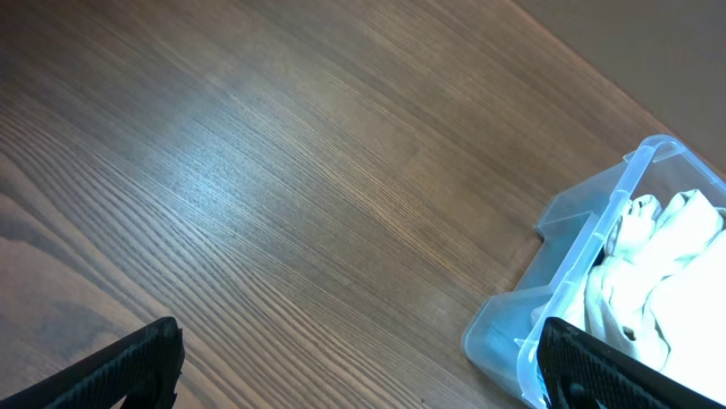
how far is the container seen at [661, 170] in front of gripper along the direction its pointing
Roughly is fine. 26 centimeters
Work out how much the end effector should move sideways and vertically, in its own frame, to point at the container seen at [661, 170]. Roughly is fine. right by 29 centimeters and down by 5 centimeters
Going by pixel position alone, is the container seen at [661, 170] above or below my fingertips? above
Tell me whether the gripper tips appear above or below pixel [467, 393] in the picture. above
